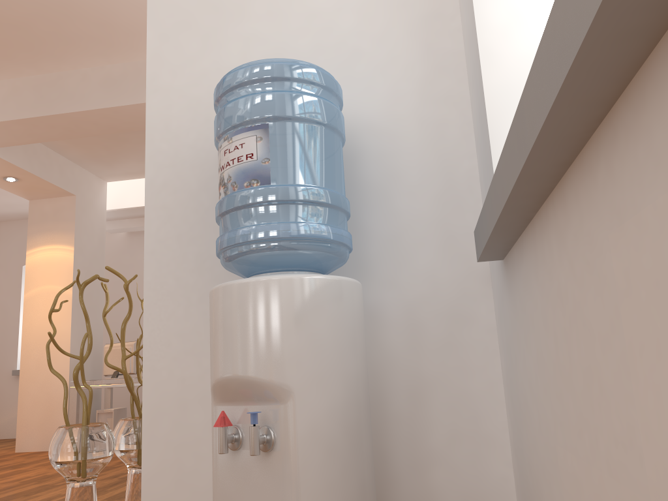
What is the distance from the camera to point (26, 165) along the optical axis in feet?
20.5

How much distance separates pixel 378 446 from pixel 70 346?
5979mm

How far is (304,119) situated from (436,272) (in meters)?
0.63

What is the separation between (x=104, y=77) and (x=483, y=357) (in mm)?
4470

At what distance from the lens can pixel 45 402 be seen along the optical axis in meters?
6.64

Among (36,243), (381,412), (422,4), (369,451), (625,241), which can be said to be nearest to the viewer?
(625,241)

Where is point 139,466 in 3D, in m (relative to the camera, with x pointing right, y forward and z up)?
(-0.69, 2.07, -0.77)

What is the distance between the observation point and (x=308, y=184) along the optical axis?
1.48 metres

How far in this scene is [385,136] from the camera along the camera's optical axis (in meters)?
1.90

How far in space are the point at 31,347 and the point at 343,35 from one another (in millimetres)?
6285

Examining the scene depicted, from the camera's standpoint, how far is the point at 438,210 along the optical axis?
1.82 meters

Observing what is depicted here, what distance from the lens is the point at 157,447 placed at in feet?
5.93

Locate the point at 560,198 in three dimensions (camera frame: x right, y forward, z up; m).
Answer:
(0.34, 0.86, 0.08)

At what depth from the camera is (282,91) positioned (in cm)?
151

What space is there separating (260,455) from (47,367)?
6.29 metres

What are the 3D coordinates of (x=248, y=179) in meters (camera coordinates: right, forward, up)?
(-0.22, 1.48, 0.18)

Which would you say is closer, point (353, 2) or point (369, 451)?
point (369, 451)

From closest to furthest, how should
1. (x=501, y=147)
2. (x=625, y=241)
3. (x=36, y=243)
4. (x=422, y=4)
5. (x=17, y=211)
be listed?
(x=625, y=241)
(x=501, y=147)
(x=422, y=4)
(x=36, y=243)
(x=17, y=211)

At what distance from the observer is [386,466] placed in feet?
5.55

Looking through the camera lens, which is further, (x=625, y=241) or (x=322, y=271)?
(x=322, y=271)

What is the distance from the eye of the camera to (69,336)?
22.2 feet

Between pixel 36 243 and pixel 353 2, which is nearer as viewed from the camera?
pixel 353 2

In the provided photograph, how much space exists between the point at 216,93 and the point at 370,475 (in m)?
1.09
